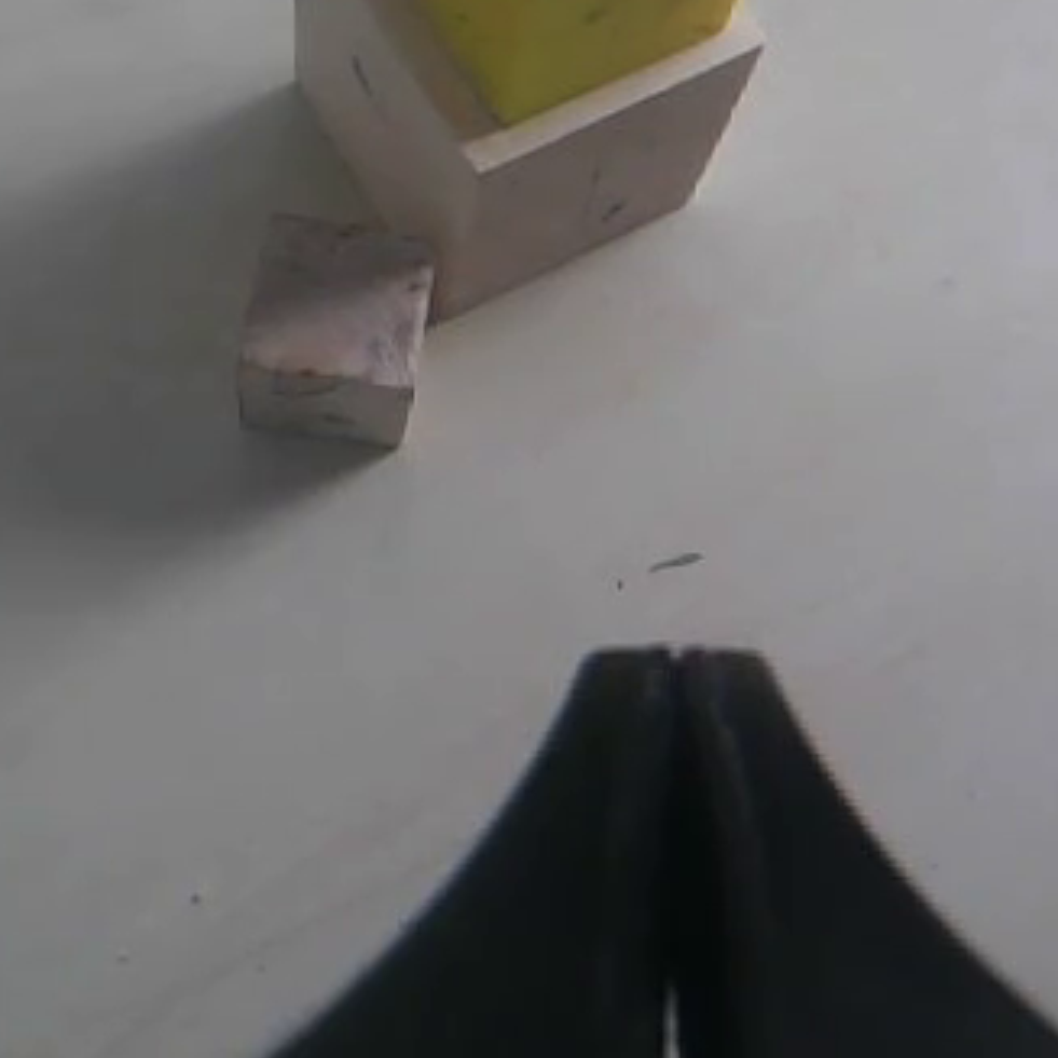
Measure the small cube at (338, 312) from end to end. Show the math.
Real size ≈ 5.1 cm
Endpoints: (316, 436), (353, 229)
Size in the image = √((353 - 316)² + (436 - 229)²) = 210 px
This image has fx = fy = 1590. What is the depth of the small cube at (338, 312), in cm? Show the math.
Distance from the camera = focal length · real size / size in the image = 1590 · 5.1 / 210 = 38.6 cm
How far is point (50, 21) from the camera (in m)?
0.42
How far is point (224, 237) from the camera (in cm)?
40.4
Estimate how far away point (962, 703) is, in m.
0.40
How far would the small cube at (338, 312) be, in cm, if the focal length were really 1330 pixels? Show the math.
Distance from the camera = focal length · real size / size in the image = 1330 · 5.1 / 210 = 32.3 cm
